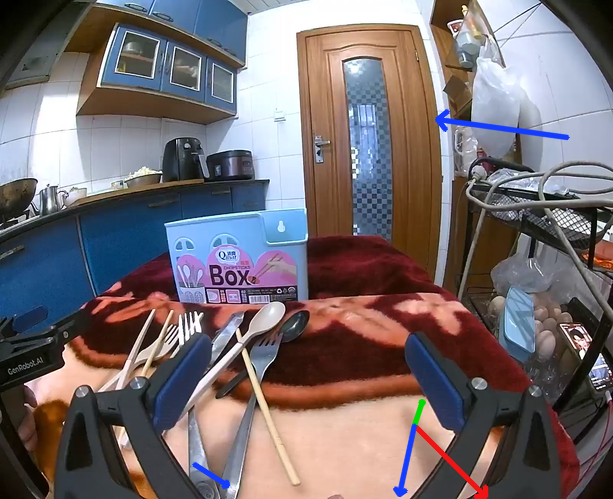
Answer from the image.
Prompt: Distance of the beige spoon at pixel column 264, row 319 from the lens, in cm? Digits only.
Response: 22.9

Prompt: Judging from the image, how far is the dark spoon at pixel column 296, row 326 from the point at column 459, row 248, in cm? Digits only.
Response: 110.6

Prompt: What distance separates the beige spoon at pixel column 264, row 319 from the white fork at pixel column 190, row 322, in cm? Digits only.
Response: 7.7

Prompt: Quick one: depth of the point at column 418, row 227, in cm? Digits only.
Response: 133.4

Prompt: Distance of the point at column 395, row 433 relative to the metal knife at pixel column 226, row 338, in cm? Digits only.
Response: 16.7

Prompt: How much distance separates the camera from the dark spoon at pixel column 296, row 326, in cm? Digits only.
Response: 21.2

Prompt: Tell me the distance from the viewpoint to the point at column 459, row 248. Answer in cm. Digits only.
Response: 99.4

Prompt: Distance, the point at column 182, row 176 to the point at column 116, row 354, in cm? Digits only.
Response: 112.9

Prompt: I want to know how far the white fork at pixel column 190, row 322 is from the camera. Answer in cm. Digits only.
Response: 20.9

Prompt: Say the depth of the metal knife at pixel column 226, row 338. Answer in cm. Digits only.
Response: 20.8

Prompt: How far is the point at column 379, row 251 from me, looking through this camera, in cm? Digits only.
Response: 43.4

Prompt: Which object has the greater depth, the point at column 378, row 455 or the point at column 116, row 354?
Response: point at column 116, row 354

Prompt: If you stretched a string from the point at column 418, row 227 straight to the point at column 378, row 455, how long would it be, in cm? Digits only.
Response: 144.4

